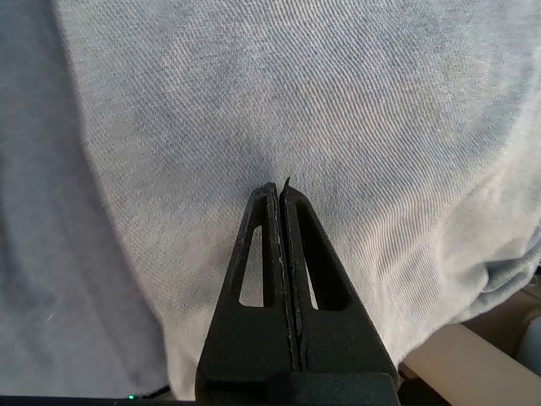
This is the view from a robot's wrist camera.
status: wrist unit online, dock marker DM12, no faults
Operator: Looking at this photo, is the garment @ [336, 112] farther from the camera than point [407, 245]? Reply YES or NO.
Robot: NO
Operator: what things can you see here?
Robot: black gripper, pale denim-like cloth, grey-blue surface
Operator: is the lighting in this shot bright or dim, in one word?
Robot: dim
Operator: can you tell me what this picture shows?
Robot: a black two-fingered gripper is pointing at a pale, faded blue piece of fabric lying on a grey-blue surface.
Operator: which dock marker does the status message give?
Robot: the dock marker is DM12.
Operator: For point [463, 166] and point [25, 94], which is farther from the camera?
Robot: point [463, 166]
